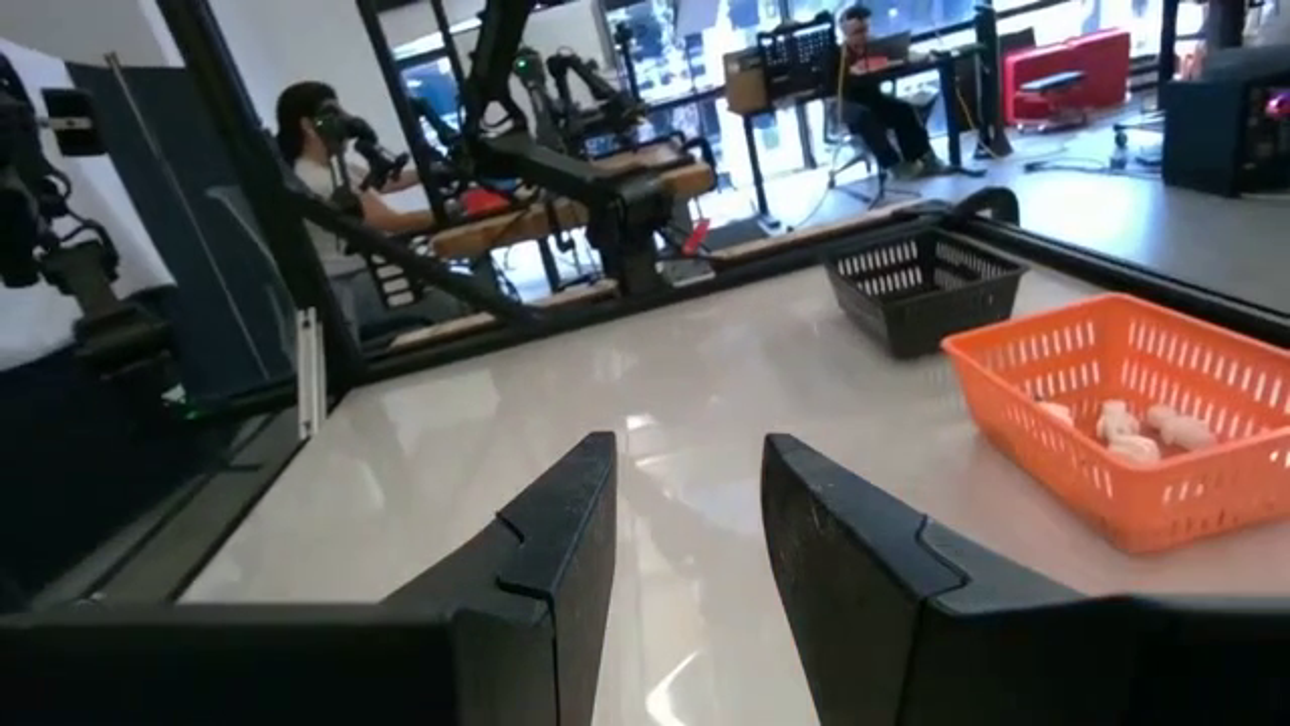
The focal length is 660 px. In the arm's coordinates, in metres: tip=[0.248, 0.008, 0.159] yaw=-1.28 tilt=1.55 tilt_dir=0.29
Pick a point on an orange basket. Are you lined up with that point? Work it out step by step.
Orange basket: pixel (1129, 412)
Where the gripper would land if lowered straight down: below the picture
Error right in the picture ≈ 0.235 m
Error up in the picture ≈ 0.242 m
Picture right, in the arm's axes = (cos(yaw), sin(yaw)) = (cos(-1.28), sin(-1.28)) = (0.287, -0.958)
Picture up, in the arm's axes = (-sin(yaw), cos(yaw)) = (0.958, 0.287)
Move = error right × picture right + error up × picture up = 0.235 × (0.287, -0.958) + 0.242 × (0.958, 0.287) = (0.299, -0.156) m
Target = tip + move = (0.248, 0.008) + (0.299, -0.156) = (0.547, -0.148) m
Distance to move = √(0.299² + (-0.156)²) = 0.337 m
Lined up (within 0.02 m)? 0.337 ≥ 0.02, so no
